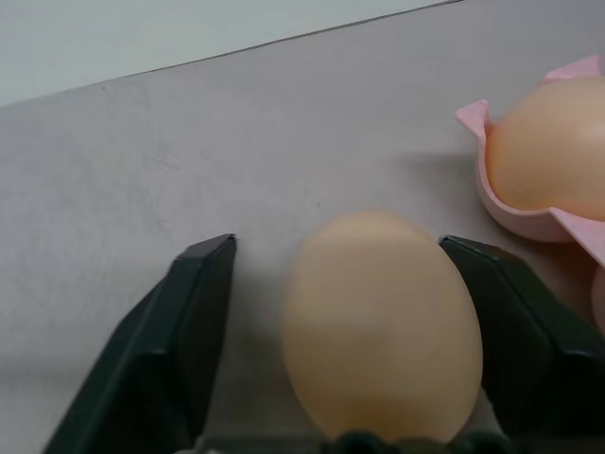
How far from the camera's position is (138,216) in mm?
107

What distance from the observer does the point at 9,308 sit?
8.9cm

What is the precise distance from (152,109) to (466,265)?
109 millimetres

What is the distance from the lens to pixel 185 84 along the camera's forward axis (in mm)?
130

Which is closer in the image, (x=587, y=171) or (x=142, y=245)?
(x=587, y=171)

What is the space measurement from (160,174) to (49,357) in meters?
0.06

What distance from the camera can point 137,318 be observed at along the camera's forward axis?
0.07 meters

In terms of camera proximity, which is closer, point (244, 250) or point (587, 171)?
point (587, 171)

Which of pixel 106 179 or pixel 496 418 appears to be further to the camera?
pixel 106 179

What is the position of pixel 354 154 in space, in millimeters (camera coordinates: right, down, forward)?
(17, -25, 122)

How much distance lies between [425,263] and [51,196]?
0.10 m

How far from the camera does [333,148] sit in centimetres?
12.3

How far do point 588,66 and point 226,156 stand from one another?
113mm

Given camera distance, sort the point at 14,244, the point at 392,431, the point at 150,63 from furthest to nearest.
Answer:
the point at 150,63, the point at 14,244, the point at 392,431

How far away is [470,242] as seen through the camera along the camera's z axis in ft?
0.32

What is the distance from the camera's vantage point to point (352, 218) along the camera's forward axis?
3.33 inches

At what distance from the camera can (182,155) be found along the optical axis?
118 millimetres

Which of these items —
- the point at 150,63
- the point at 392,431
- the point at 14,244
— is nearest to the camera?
the point at 392,431

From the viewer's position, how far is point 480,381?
0.247ft

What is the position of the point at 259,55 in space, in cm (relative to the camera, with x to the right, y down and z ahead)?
(-1.7, -6.6, 14.0)

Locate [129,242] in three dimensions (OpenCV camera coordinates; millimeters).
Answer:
(-48, 3, 102)

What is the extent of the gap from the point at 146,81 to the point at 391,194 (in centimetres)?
9.2

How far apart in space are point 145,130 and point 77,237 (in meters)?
0.04
